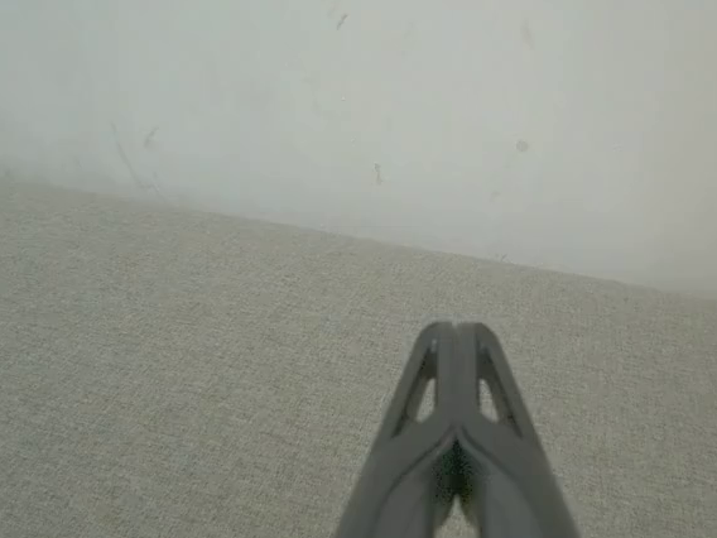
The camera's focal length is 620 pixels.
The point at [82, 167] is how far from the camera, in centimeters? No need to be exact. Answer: Approx. 67 centimeters
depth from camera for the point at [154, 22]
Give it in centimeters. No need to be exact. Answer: Approx. 56 centimeters
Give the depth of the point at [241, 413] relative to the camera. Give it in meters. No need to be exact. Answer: Approx. 0.29 meters
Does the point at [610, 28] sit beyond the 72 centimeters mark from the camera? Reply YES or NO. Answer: NO
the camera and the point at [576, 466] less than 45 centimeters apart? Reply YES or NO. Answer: YES
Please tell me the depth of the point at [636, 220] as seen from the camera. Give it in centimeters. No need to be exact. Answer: Approx. 49 centimeters
